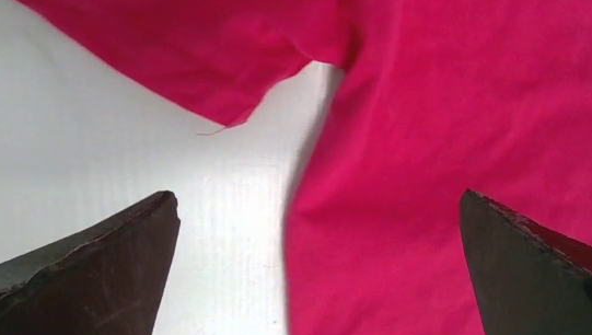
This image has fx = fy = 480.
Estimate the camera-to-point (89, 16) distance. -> Around 212 millimeters
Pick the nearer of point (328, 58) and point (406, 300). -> Point (328, 58)
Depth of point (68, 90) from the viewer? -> Around 229 millimeters
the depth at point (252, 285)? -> Around 284 millimeters
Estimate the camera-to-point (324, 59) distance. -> Around 240 millimeters
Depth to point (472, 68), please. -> Around 262 millimeters
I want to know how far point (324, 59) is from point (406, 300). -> Around 165 millimeters
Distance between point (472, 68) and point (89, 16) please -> Around 196 millimeters
